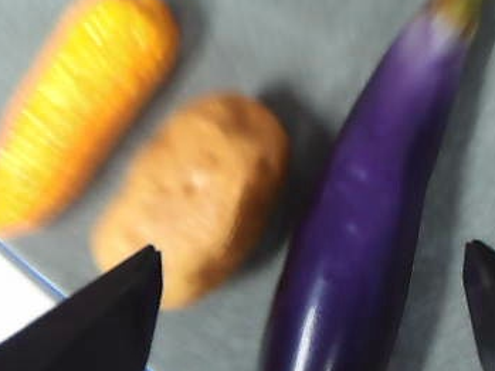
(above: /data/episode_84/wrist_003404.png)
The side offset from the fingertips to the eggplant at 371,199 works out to 2.1 cm right.
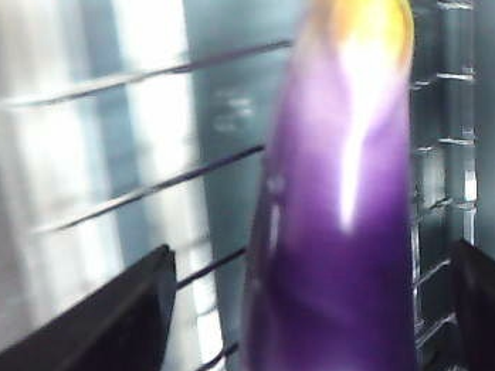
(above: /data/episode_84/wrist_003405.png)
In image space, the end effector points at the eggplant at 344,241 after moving up.
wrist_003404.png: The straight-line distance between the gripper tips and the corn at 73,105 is 20.1 cm.
